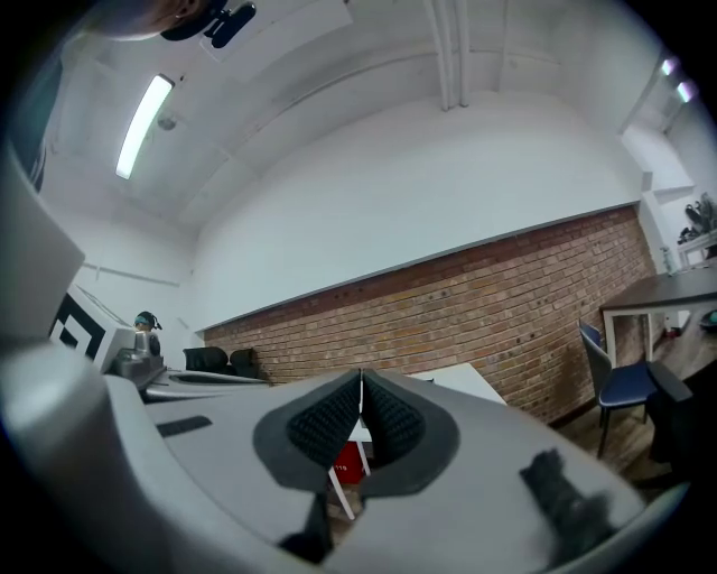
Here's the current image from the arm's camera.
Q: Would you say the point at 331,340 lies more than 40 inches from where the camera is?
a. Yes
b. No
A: a. Yes
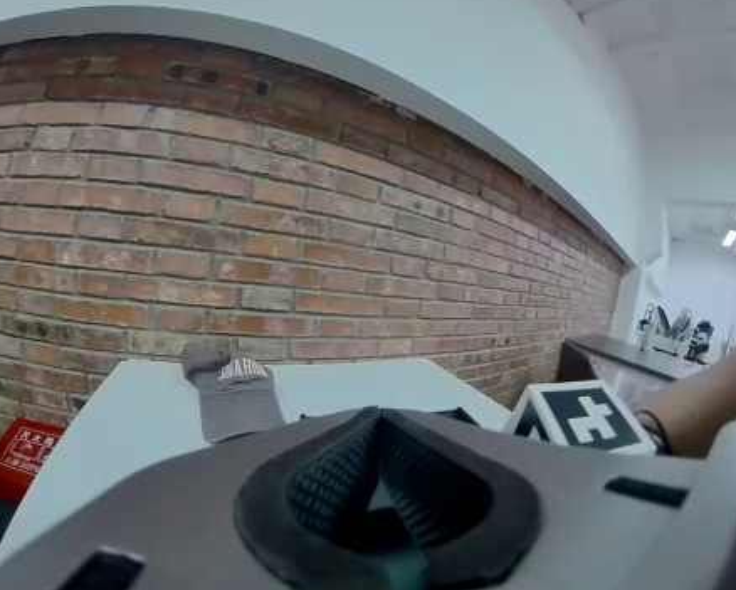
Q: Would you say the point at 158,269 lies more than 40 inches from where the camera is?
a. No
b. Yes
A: a. No
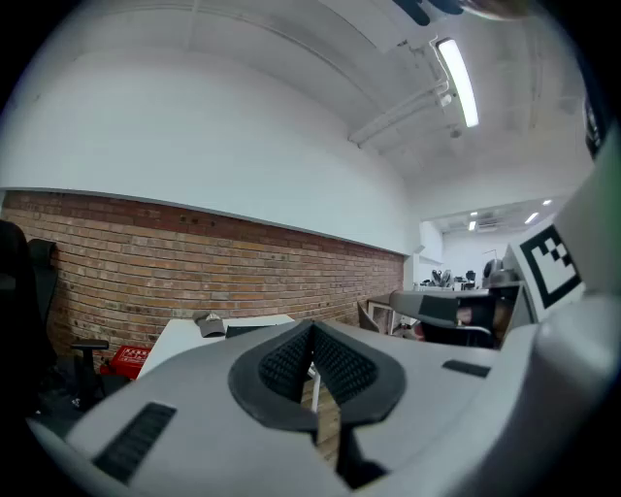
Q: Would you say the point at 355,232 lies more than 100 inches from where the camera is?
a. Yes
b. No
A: b. No
